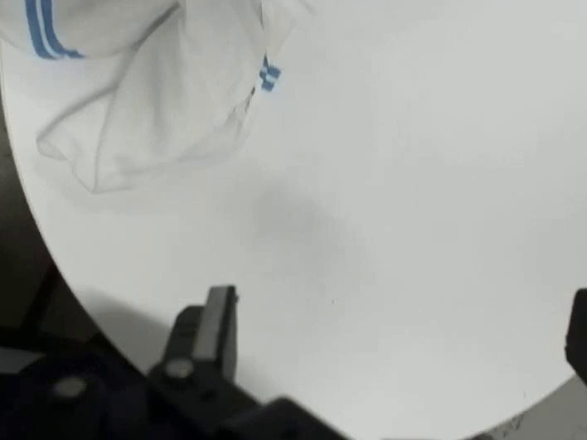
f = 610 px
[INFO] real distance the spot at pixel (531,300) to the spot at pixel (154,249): 48.5 cm
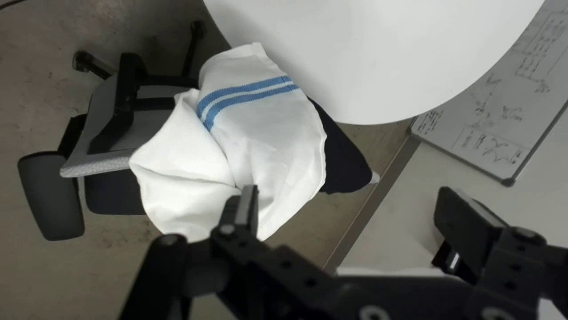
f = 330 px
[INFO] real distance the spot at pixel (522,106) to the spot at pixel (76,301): 237.4 cm
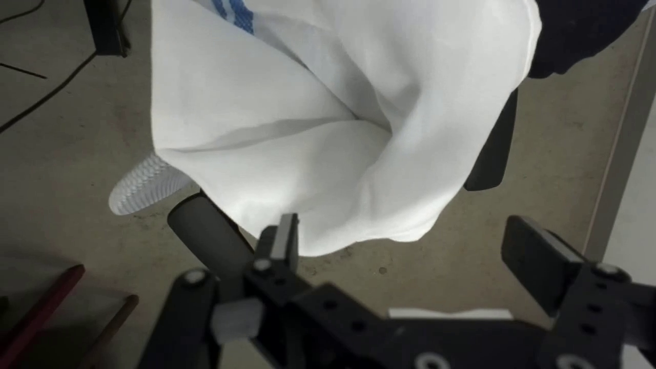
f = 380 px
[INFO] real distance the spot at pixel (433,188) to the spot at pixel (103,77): 126.7 cm
